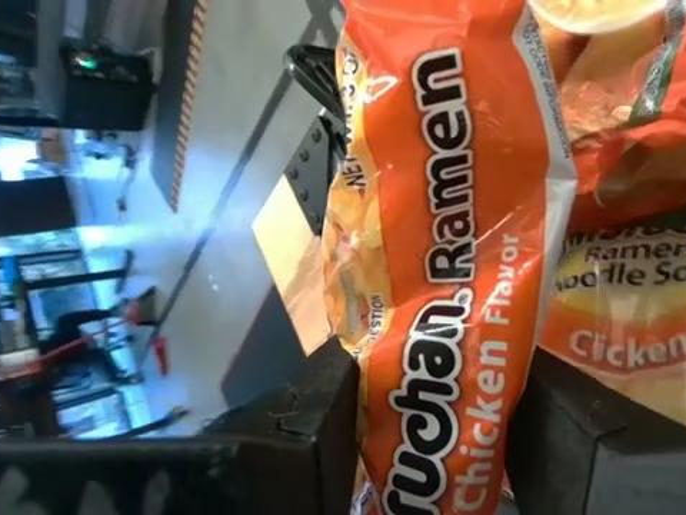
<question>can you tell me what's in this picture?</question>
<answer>a dark gripper is around an orange packet of chicken flavor ramen, with more ramen packets beside it and a blurry room with a grey floor behind.</answer>
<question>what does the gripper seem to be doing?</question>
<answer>picking up a packet of ramen</answer>
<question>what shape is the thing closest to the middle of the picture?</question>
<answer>long and roughly rectangular</answer>
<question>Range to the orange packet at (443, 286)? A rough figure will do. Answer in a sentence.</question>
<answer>The orange packet at (443, 286) sits 8cm from the camera.</answer>
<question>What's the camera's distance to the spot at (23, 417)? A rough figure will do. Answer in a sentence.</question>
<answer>The range from the camera to the spot at (23, 417) is 295cm.</answer>
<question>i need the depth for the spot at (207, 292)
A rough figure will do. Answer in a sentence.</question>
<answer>The scene depth at the spot at (207, 292) is 268cm.</answer>
